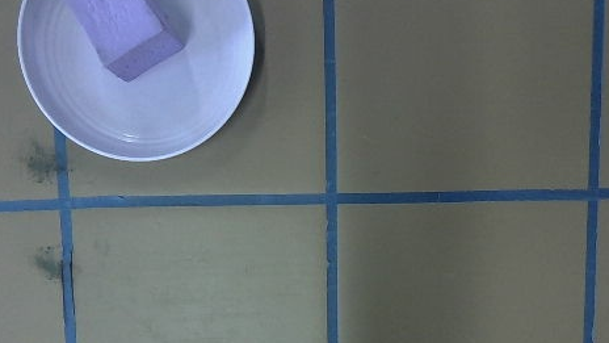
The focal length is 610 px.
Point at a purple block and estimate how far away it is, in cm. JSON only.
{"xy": [122, 20], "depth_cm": 47.2}
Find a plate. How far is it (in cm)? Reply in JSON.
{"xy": [154, 116], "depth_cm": 53.8}
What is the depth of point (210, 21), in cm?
53.1
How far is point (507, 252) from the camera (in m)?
0.563
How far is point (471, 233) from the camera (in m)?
0.561
